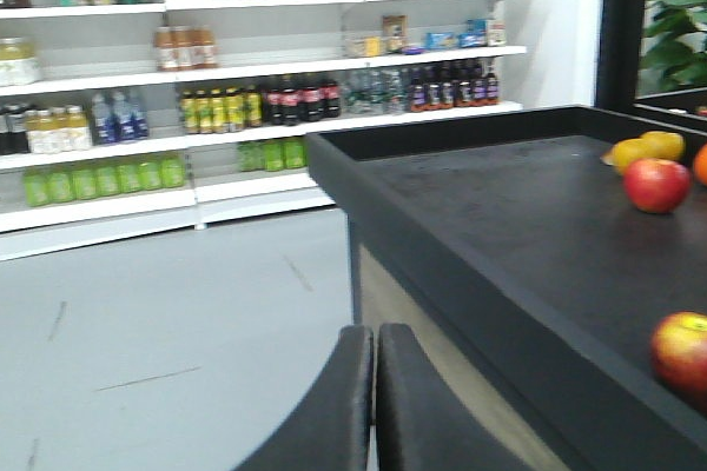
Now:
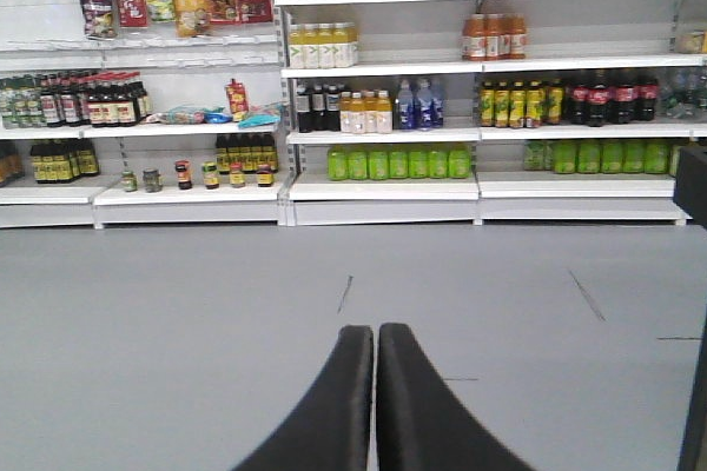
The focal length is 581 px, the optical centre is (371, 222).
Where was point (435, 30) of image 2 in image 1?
[124, 42]
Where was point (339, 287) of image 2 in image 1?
[51, 315]
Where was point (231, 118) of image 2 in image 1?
out of view
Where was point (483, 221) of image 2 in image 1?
[206, 225]
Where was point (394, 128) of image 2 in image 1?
[94, 144]
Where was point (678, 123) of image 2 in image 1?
[359, 117]
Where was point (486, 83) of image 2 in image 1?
[184, 92]
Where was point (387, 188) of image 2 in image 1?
[98, 207]
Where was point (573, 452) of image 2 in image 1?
[283, 404]
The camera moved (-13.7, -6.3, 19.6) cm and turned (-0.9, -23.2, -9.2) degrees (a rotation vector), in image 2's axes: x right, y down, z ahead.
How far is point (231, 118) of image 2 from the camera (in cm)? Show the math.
Match in image 1: out of view, so can't triangulate
Depth by eye ~ 276.4 cm
